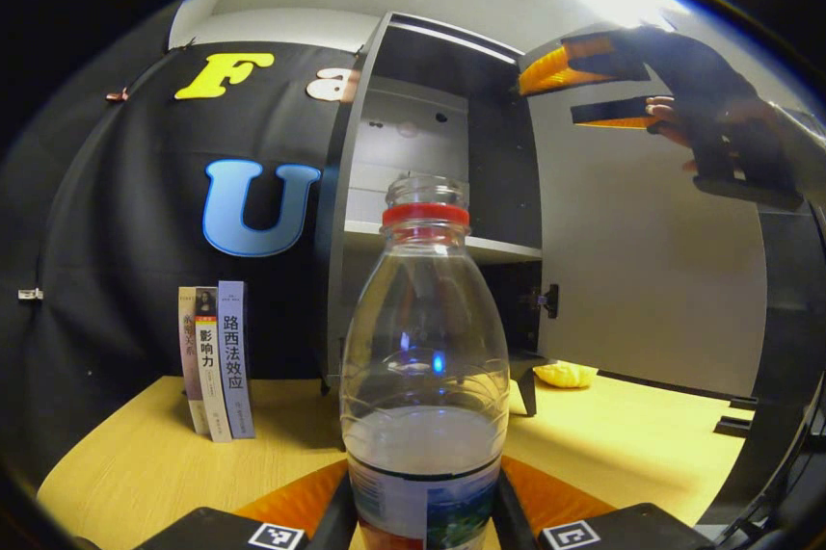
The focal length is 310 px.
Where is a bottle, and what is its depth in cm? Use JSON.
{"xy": [424, 397], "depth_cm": 9.1}
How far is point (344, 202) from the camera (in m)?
0.34
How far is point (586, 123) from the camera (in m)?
0.22
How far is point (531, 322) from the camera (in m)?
0.52
